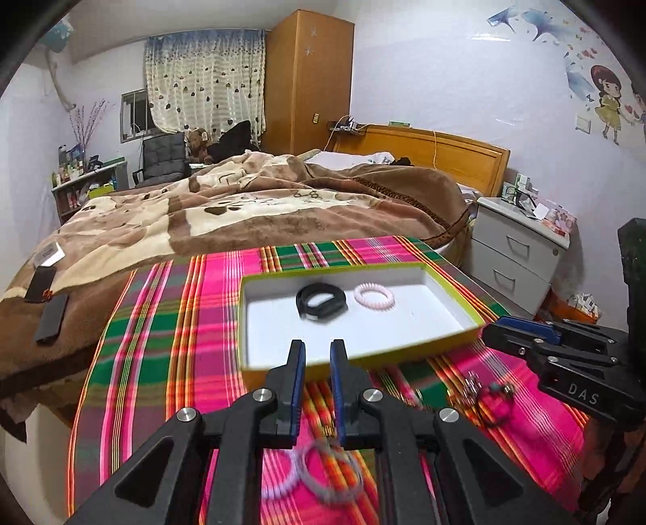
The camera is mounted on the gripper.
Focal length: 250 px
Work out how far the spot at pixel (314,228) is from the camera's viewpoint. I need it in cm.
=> 70.9 cm or so.
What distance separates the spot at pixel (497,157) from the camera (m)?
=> Depth: 0.902 m.
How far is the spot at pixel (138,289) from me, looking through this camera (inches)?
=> About 12.4 in.
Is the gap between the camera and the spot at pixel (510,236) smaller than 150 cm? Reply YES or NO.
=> YES
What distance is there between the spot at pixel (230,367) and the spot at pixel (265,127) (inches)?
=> Close to 102.8 in.
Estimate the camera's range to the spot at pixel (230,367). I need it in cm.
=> It's 22.9 cm away.
